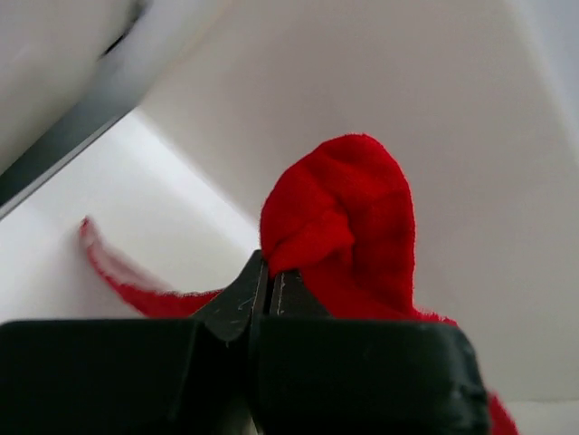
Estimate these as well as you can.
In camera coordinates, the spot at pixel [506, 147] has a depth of four hundred eighty-nine millimetres.
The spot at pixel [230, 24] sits four hundred eighty-eight millimetres from the camera.
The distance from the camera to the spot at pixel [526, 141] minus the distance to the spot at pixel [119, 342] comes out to four hundred forty-five millimetres.
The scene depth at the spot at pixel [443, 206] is five hundred eighty-two millimetres.
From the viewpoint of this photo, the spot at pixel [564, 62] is four hundred twenty-eight millimetres away.
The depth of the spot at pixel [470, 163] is five hundred seventeen millimetres.
